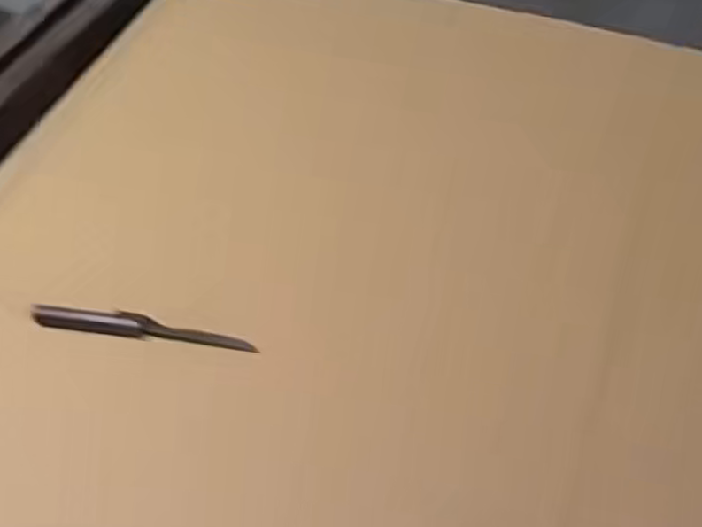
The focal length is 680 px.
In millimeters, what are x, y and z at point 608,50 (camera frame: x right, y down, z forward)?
(360, -287, 1078)

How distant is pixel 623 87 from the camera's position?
3.487ft

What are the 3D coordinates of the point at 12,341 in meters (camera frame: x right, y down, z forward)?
(-0.339, 0.080, 0.651)

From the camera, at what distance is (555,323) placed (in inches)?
38.60

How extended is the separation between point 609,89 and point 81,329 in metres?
0.82

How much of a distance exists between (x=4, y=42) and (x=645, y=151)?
0.91 metres

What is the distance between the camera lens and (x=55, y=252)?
72.5cm

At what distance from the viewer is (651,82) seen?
3.375ft

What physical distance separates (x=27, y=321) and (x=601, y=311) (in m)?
0.72

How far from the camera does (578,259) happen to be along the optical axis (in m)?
0.97

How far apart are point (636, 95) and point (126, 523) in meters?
0.89

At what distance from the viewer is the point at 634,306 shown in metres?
0.92

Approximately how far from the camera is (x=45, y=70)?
2.989 ft

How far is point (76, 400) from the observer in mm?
619

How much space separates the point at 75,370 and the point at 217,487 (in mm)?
179

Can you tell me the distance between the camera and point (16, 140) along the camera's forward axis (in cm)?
84.2

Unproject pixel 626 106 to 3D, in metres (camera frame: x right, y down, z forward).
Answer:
(0.383, -0.207, 1.058)
